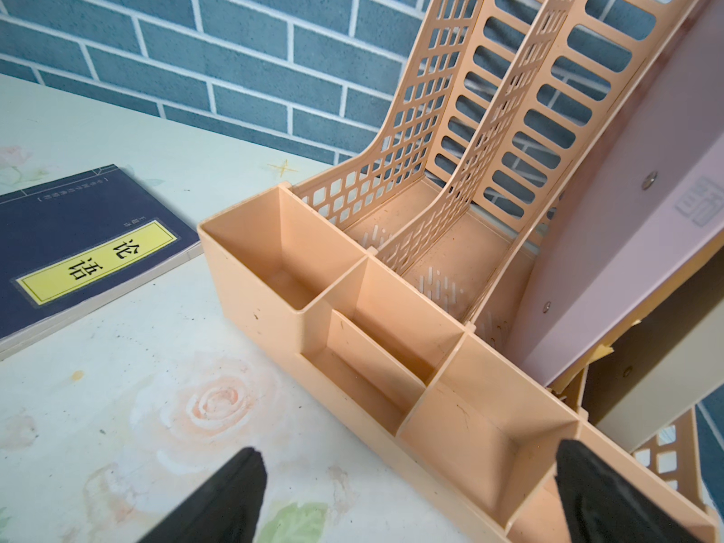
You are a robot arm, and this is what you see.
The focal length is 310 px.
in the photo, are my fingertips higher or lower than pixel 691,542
In the photo, the fingertips appear higher than pixel 691,542.
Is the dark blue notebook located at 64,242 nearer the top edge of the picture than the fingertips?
Yes.
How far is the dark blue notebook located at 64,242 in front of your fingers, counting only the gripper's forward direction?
It's 0.159 metres.
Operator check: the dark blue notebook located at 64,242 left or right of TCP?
I'm going with left.
